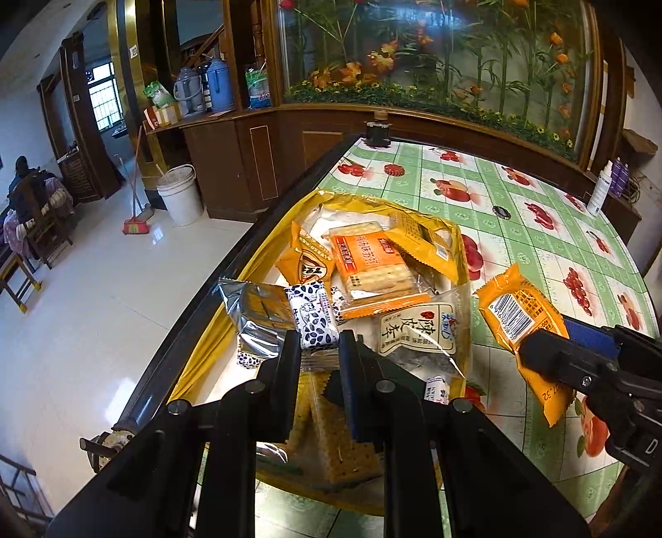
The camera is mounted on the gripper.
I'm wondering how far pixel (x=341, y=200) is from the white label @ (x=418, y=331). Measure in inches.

7.6 in

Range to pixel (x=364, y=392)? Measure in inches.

3.0 in

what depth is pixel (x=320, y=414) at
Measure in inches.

5.5 in

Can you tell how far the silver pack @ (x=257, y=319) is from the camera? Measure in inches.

5.9 in

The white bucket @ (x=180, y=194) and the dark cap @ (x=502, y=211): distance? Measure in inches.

70.9 in

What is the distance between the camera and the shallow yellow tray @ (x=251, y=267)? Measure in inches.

8.6 in

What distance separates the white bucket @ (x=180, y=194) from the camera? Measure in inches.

60.6 in

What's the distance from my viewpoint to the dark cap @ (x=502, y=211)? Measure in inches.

13.7 in

